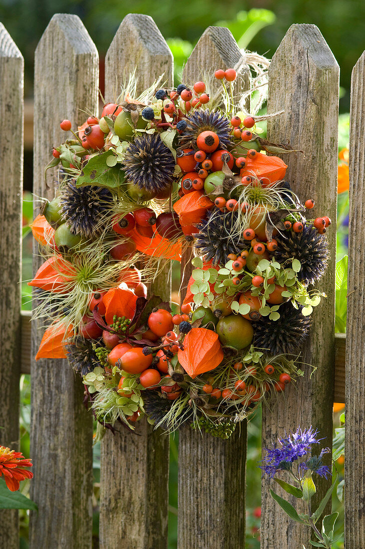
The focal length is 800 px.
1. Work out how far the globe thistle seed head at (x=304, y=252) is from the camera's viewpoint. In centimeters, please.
67.2 cm.
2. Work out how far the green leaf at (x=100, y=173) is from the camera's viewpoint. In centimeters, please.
72.7 cm.
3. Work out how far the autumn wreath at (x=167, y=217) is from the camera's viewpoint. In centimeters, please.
74.4 cm.
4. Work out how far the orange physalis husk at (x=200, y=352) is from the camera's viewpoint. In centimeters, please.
68.2 cm.
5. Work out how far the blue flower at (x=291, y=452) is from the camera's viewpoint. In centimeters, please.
64.1 cm.
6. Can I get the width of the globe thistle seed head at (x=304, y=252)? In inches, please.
1.8 in.
